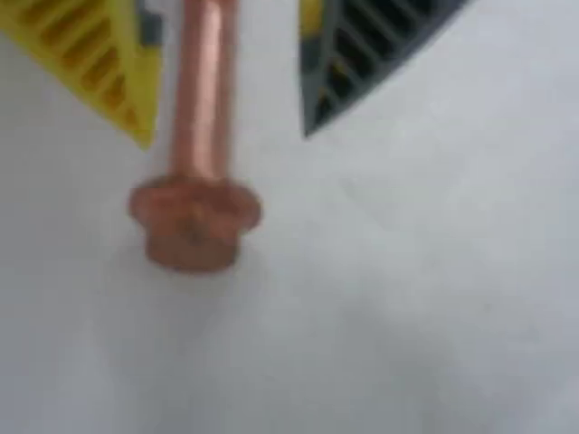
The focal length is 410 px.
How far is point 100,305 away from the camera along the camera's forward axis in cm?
17.5

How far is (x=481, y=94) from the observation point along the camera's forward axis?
13.7cm

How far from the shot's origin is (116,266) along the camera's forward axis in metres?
0.169

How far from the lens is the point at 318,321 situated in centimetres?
16.6

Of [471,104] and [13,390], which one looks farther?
[13,390]

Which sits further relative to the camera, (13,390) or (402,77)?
(13,390)

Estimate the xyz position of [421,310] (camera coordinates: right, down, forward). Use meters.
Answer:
(0.055, 0.038, 0.161)

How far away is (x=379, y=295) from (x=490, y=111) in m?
0.077

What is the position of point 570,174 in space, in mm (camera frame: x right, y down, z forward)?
(100, -13, 141)

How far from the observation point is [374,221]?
0.153 meters

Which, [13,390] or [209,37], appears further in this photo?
[13,390]

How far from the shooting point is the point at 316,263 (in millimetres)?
159

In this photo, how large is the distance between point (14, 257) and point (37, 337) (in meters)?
0.038

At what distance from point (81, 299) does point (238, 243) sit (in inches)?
2.91

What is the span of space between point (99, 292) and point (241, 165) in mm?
83

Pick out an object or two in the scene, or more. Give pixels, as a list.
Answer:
- copper bolt [194, 208]

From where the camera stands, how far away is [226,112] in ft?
0.477

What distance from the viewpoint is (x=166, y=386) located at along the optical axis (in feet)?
0.600
